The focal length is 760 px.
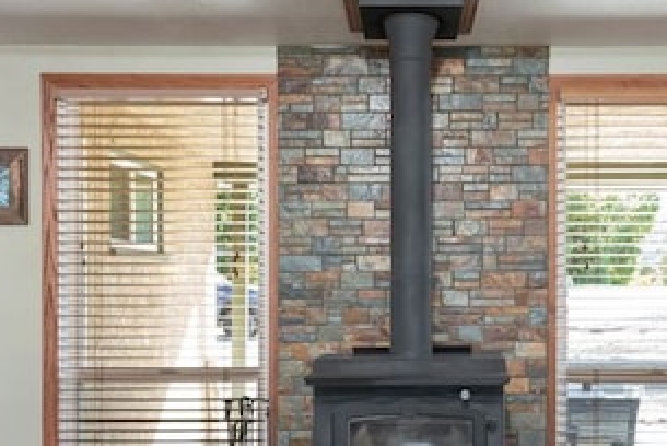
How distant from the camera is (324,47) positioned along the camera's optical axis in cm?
333

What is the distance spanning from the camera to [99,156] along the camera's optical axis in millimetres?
3449

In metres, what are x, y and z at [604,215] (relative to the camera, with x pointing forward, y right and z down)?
(3.22, 1.18, -0.03)

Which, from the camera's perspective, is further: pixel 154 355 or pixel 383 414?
pixel 154 355

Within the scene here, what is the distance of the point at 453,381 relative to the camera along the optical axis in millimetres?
2498

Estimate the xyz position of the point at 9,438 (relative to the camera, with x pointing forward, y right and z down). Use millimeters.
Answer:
(3329, -1399, 943)

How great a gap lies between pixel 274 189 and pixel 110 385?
1132 millimetres

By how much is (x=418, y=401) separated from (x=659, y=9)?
66.0 inches

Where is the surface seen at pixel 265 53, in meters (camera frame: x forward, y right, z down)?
(3.36, -0.28, -0.71)

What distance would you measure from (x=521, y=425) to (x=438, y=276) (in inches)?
28.8

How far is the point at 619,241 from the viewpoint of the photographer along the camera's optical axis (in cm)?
321

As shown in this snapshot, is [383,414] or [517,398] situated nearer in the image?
[383,414]

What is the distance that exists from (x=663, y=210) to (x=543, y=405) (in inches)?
39.1

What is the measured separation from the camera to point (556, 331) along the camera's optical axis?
3.17m

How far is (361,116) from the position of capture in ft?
10.8

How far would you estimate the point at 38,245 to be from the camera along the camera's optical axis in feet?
11.1

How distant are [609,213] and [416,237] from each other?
102cm

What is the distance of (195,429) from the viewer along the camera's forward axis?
3.31 metres

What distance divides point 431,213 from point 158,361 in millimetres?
1395

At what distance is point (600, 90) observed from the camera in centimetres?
323

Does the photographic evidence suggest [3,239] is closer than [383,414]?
No
